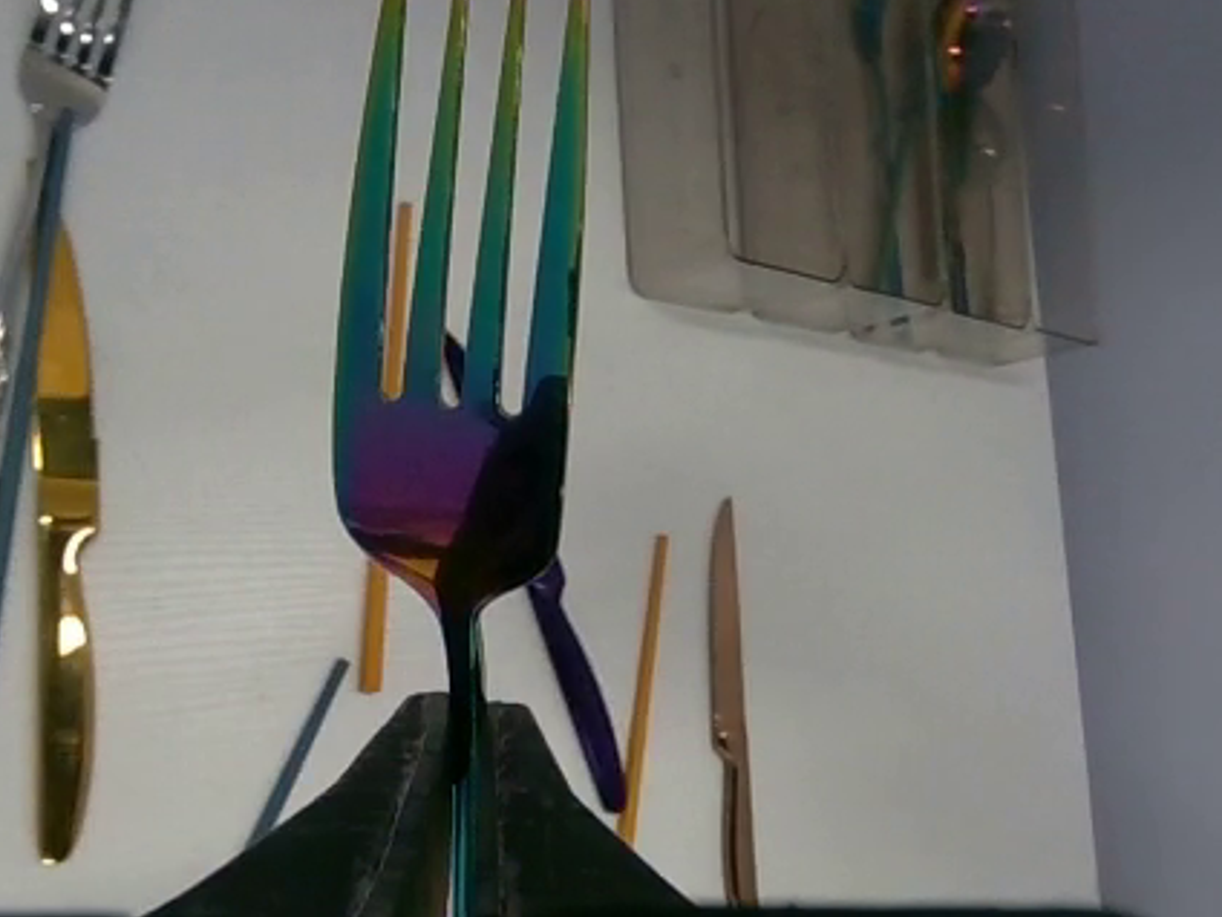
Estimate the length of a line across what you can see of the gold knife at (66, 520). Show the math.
Real span ≈ 19.5 cm
Endpoints: (62, 229), (71, 852)
Span in the image = √((71 - 62)² + (852 - 229)²) = 623 px
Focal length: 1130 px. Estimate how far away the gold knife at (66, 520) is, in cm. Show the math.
Depth = focal length × real span / span in the image = 1130 × 19.5 / 623 = 35.4 cm
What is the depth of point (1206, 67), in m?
0.680
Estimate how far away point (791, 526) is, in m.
0.561
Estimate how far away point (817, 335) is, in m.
0.583
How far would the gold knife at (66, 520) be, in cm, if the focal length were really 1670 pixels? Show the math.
Depth = focal length × real span / span in the image = 1670 × 19.5 / 623 = 52.3 cm
